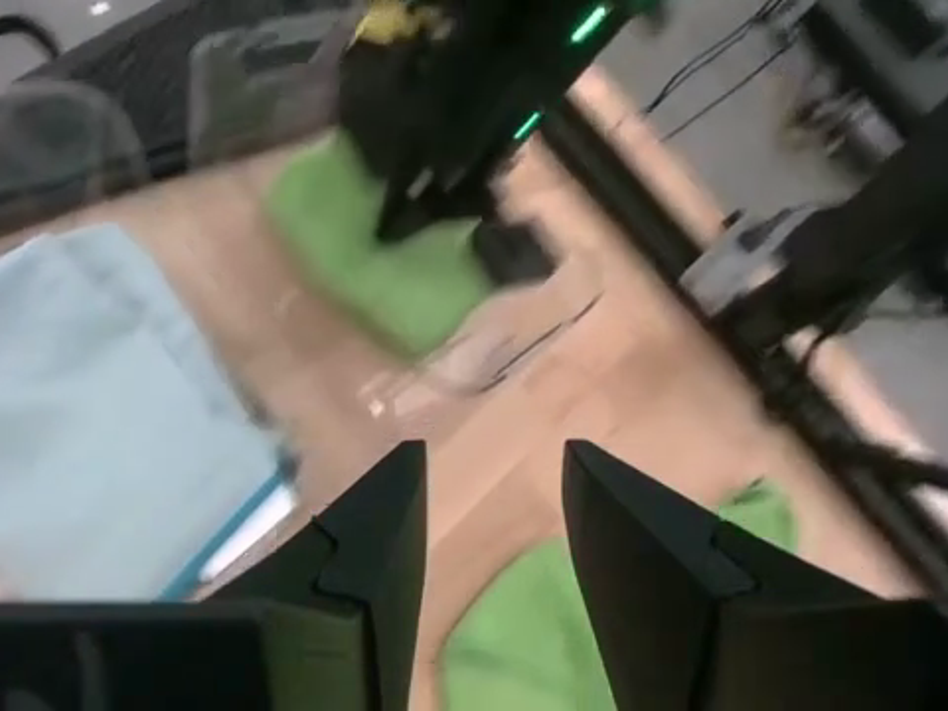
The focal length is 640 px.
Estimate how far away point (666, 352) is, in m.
0.590
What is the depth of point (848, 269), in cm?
52.9
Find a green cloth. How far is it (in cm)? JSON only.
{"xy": [409, 285], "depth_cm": 44.6}
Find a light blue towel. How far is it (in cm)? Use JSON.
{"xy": [36, 392], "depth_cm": 29.1}
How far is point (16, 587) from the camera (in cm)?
26.7
